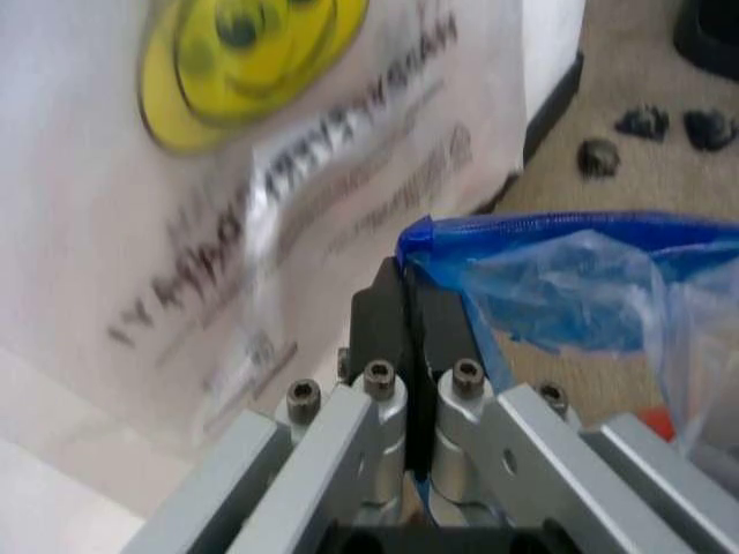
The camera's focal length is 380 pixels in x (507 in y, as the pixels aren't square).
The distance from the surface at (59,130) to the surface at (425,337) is 0.15 m.
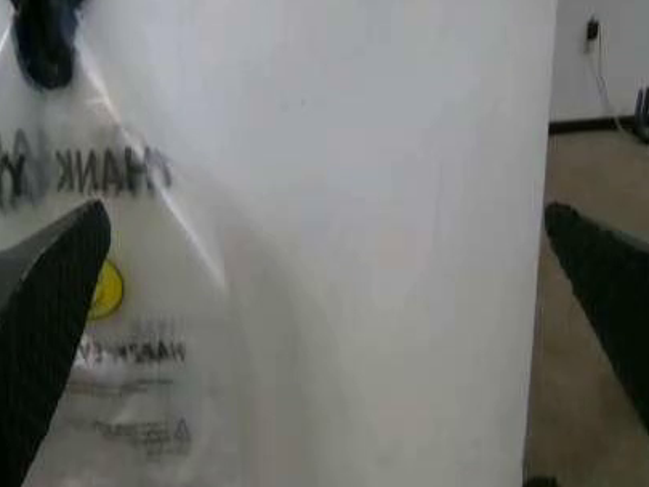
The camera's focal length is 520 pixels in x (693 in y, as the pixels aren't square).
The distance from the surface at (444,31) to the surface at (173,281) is 0.33 m.
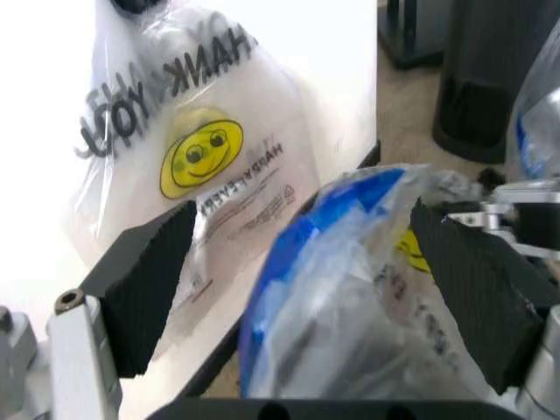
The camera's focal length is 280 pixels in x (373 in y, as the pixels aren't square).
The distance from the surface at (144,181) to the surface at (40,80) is 0.12 m.
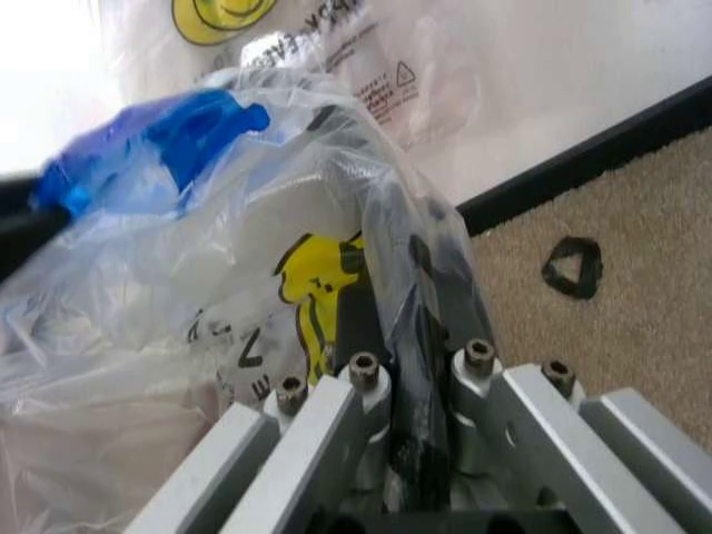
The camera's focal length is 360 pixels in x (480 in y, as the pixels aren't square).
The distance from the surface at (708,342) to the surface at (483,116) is 0.27 m.
